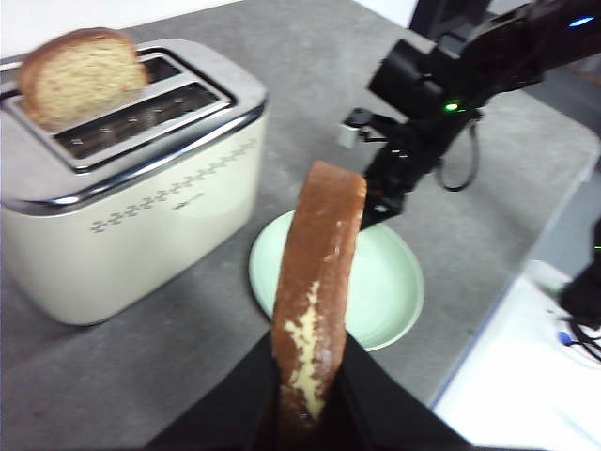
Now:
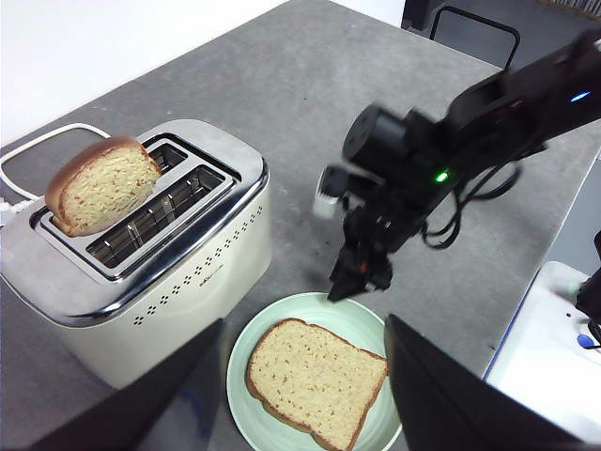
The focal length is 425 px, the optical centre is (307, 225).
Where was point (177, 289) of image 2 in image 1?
[146, 204]
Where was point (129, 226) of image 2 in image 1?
[105, 129]
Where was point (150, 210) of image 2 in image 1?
[132, 120]
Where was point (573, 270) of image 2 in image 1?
[556, 271]
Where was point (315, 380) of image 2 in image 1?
hidden
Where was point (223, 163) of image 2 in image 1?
[220, 84]
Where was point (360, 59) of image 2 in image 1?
[365, 49]
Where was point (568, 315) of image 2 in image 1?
[549, 311]
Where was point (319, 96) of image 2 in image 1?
[320, 74]
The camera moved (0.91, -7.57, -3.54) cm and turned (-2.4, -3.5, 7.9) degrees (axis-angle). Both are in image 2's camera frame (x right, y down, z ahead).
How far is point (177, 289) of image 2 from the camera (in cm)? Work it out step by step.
Match in image 1: (146, 204)
Lens distortion: small
Corrected for the turn = (146, 204) rotated by (2.4, 3.5, -7.9) degrees = (172, 207)
Shift in y = 207 − 289 = -82 px
Pixels from centre = 207 − 225 = -18 px
Depth = (focal length × move down − pixels from centre × move ahead) ÷ shift = (425 × (-7.57) − (-18) × (-3.54)) ÷ (-82) = (-3217.25 − 63.72) ÷ (-82) = -3280.97 ÷ (-82) = 40.0 cm
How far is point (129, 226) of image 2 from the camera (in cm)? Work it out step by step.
Match in image 1: (105, 129)
Lens distortion: small
Corrected for the turn = (105, 129) rotated by (2.4, 3.5, -7.9) degrees = (122, 140)
Shift in y = 140 − 226 = -86 px
Pixels from centre = 140 − 225 = -85 px
Depth = (focal length × move down − pixels from centre × move ahead) ÷ shift = (425 × (-7.57) − (-85) × (-3.54)) ÷ (-86) = (-3217.25 − 300.9) ÷ (-86) = -3518.15 ÷ (-86) = 40.9 cm
